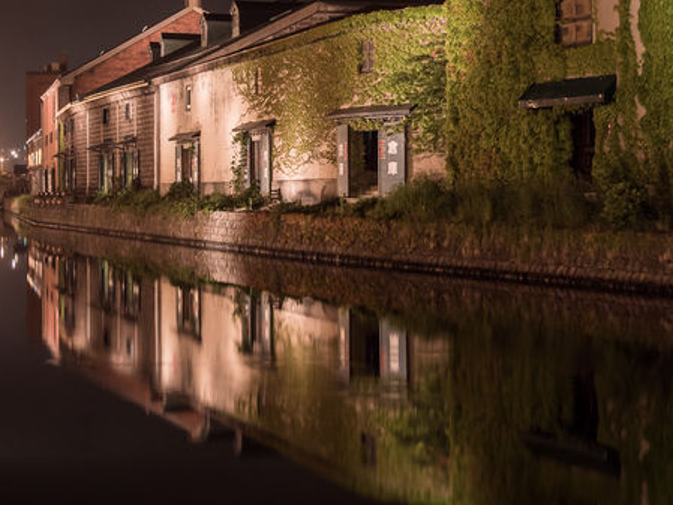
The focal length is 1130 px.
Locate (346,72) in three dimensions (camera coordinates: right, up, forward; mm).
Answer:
(310, 5547, 34827)

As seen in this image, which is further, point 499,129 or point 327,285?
point 499,129

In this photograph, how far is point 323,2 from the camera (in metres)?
40.7

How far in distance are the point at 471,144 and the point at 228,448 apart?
848 inches

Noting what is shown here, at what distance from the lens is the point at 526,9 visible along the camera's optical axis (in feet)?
92.7

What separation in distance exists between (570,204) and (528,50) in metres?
6.62

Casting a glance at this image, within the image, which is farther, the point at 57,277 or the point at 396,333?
the point at 57,277

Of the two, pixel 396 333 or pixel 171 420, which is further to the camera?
pixel 396 333

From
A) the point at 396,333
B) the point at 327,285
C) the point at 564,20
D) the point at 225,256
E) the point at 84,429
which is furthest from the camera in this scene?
the point at 225,256

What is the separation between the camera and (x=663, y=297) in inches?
789

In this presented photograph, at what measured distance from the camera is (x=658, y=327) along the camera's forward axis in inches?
628

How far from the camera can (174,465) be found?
8.58 m

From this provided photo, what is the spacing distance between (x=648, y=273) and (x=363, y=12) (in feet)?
56.3

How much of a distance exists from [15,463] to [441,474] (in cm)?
326

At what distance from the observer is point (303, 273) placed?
1050 inches

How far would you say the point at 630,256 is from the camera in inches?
815

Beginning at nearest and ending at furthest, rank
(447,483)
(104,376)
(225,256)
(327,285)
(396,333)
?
(447,483) < (104,376) < (396,333) < (327,285) < (225,256)

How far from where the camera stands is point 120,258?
33.3 m

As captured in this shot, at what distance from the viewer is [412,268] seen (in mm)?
26082

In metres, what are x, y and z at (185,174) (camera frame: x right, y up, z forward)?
(-6.64, 3.41, 49.14)

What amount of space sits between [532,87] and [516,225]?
5.89 metres

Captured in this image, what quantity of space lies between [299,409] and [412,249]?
15.8 m

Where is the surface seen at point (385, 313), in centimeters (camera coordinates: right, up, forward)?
(75, -95, 1777)
